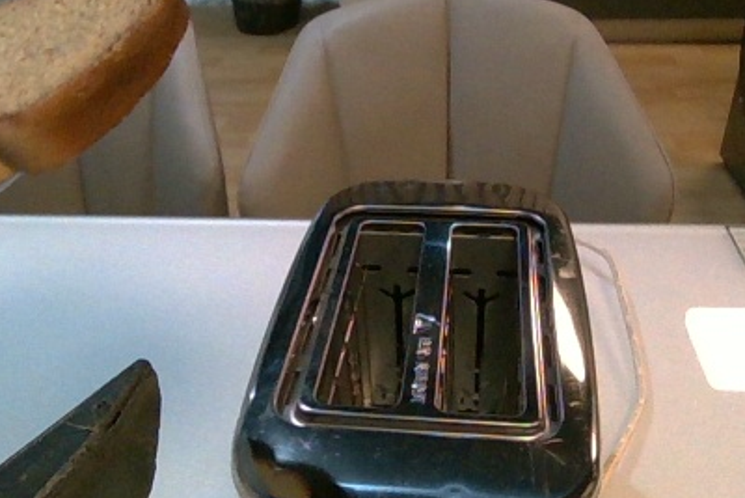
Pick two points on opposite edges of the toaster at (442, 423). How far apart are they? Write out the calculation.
True span ≈ 14.7 cm
Edge pixels: (239, 423), (596, 423)
Span in pixels = 596 - 239 = 357 px
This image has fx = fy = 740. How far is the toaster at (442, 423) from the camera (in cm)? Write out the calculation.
Distance = focal length · true span / span in pixels = 740 · 14.7 / 357 = 30.5 cm
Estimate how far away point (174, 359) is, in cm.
61.7
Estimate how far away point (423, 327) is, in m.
0.351
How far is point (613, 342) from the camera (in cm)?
61.7
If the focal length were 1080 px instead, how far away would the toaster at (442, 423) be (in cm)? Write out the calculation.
Distance = focal length · true span / span in pixels = 1080 · 14.7 / 357 = 44.5 cm
